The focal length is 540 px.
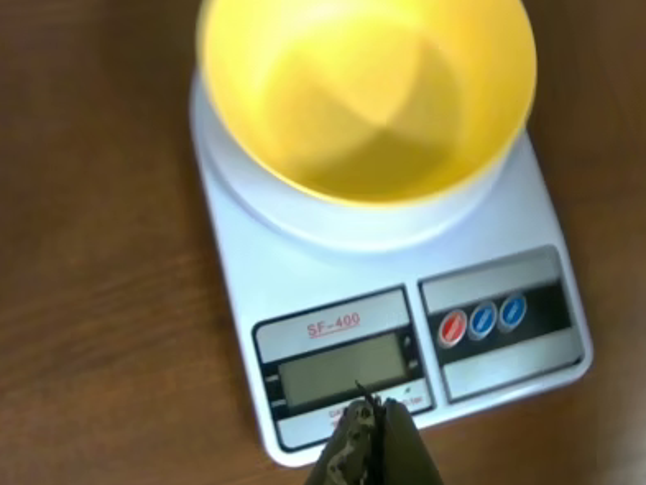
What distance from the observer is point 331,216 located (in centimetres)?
22.2

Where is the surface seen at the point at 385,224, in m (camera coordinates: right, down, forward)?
(0.027, -0.008, 0.223)

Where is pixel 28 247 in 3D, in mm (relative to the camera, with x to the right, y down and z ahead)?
(-132, 2, 258)

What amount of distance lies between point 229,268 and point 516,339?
0.131 metres

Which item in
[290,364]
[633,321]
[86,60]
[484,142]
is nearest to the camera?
[484,142]

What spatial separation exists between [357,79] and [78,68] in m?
0.144

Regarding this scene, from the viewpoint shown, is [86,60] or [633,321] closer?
[633,321]

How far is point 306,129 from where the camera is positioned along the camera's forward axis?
22.7 cm

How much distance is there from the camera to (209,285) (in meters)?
0.255

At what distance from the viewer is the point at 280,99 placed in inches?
9.03

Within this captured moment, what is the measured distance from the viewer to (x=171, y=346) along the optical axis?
0.249 metres

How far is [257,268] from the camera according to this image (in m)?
0.234

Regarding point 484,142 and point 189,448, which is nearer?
point 484,142

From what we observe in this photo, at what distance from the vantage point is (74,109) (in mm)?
274

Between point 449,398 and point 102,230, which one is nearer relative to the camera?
point 449,398

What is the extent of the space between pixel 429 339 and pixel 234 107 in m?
0.125

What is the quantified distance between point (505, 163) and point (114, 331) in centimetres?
19.5

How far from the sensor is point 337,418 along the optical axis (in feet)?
0.744

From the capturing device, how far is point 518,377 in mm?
231

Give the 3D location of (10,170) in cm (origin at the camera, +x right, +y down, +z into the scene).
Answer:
(-14.4, -3.4, 26.6)

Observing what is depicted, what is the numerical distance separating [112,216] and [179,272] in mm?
42

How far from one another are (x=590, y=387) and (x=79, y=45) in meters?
0.305

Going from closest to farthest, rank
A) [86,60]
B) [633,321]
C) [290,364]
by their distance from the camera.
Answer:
[290,364] → [633,321] → [86,60]
